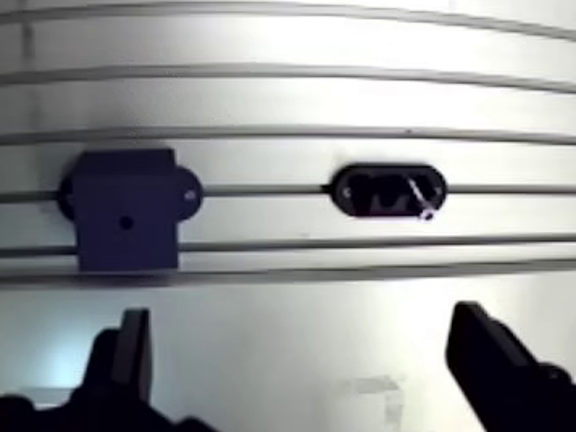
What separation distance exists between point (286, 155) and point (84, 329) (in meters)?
0.23

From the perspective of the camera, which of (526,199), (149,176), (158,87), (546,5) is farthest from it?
(526,199)

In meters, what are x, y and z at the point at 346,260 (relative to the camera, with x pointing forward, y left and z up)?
(0.553, -0.052, -0.039)

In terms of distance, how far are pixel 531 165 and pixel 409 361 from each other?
0.22m

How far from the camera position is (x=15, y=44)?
1.432 feet

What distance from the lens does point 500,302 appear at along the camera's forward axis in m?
0.59

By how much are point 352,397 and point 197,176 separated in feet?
0.89

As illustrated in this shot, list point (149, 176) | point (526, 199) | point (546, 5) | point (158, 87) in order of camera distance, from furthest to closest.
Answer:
point (526, 199) > point (546, 5) > point (158, 87) > point (149, 176)

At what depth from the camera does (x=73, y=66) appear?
452 mm

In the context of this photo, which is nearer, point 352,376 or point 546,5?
point 546,5

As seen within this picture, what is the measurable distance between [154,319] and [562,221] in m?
0.41

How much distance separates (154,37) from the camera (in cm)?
45.7

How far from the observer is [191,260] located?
527 mm

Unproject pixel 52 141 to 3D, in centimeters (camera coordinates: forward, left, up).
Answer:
(47.2, 18.8, 6.2)

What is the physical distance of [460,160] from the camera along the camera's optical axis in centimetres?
54.0

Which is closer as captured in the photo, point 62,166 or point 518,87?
point 62,166

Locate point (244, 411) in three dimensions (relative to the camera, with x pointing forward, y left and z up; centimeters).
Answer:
(58.1, 4.0, -19.0)

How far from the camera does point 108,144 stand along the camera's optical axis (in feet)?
1.57

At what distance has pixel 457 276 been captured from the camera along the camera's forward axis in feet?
1.87

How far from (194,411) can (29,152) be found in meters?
0.29

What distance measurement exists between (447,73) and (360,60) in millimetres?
84

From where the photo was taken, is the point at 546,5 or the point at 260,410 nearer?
the point at 546,5

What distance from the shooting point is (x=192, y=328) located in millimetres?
537
